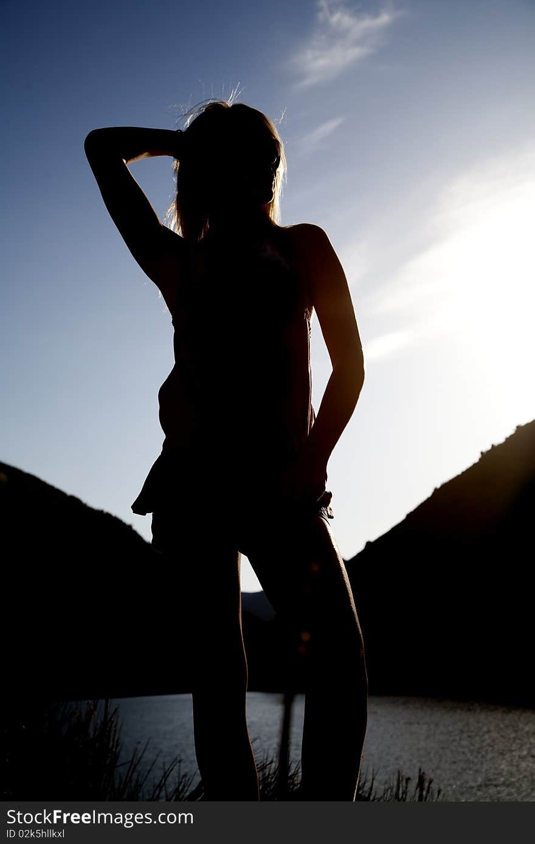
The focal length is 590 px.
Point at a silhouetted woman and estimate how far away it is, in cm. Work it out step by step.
Pixel: (247, 435)
Edge pixels: (206, 105), (307, 799)
Size in pixels = sqrt((307 - 206)^2 + (799 - 105)^2) = 701 px
True size: about 135.9 cm
Depth = focal length * true size / size in pixels = 590 * 135.9 / 701 = 114.4 cm
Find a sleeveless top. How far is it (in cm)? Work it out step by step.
Pixel: (235, 376)
Edge pixels: (210, 485), (265, 245)
Size in pixels = sqrt((265 - 210)^2 + (485 - 245)^2) = 246 px
True size: about 49.0 cm
Depth = focal length * true size / size in pixels = 590 * 49.0 / 246 = 117.5 cm
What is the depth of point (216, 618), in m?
1.098
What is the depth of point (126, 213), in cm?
132.6
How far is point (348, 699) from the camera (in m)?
0.991
